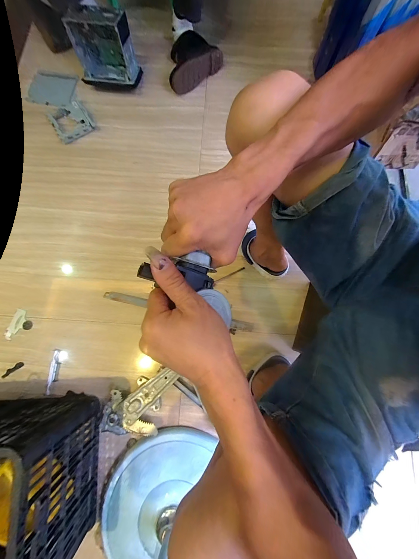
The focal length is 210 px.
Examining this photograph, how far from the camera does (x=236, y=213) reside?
0.713ft

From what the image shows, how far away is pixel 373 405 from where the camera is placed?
296 millimetres

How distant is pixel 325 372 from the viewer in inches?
13.37

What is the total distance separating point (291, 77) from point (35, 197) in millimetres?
864

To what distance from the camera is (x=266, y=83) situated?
262 millimetres

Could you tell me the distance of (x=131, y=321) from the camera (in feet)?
2.18

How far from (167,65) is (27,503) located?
1.30m

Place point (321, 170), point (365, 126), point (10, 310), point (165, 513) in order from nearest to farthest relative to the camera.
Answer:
1. point (365, 126)
2. point (321, 170)
3. point (165, 513)
4. point (10, 310)

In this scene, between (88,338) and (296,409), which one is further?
(88,338)

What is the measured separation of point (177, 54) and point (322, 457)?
1177 millimetres

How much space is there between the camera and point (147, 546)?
52.8cm

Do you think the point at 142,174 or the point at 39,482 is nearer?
the point at 39,482

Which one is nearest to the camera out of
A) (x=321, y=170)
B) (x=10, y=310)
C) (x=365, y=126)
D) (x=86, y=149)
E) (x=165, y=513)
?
(x=365, y=126)

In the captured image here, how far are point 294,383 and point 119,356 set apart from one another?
0.52m

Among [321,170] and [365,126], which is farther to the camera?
[321,170]

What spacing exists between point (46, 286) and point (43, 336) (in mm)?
158

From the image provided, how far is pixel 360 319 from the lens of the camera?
0.35 metres

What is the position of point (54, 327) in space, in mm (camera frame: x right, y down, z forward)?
(-486, 149, 668)

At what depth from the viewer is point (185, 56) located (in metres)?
0.77

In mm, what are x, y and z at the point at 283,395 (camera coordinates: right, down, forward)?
(112, 176, 325)

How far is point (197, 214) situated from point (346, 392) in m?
0.33

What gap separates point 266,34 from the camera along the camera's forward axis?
2.741 feet

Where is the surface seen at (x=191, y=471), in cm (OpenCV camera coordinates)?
(-4.7, 49.7, 55.3)
